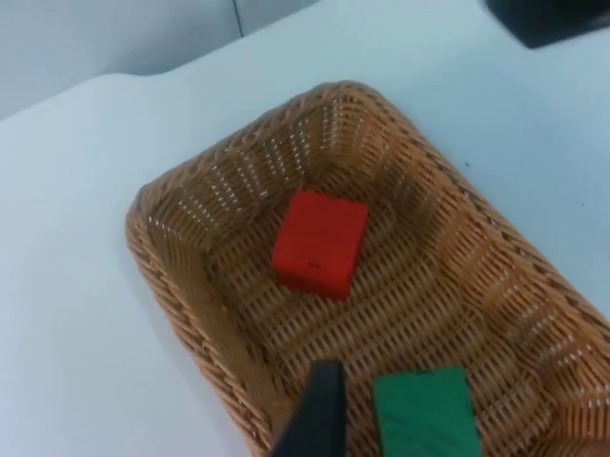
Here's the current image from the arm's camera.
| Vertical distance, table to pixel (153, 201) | 0.067 m |
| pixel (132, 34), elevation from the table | 0.025 m |
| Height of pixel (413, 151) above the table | 0.063 m |
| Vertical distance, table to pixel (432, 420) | 0.062 m |
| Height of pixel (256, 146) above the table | 0.059 m |
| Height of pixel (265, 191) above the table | 0.022 m |
